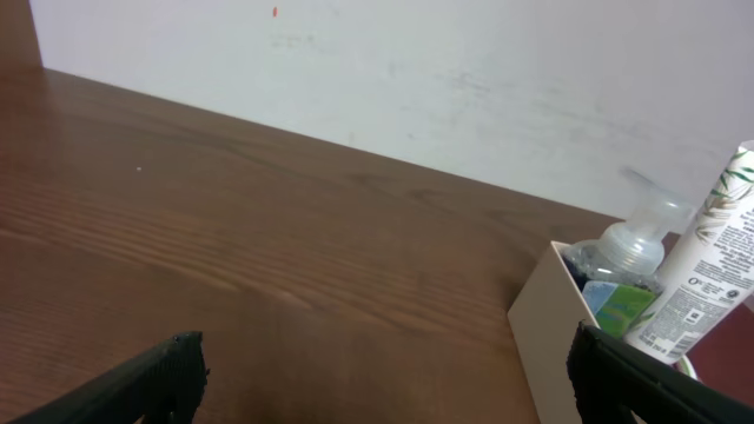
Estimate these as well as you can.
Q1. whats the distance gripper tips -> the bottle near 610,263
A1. 25.7 cm

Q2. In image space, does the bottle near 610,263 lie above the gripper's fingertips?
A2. yes

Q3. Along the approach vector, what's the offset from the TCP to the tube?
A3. 16.6 cm

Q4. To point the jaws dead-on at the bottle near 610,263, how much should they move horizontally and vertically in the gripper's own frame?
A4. right: 17.3 cm / down: 8.7 cm

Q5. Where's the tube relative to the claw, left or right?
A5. right

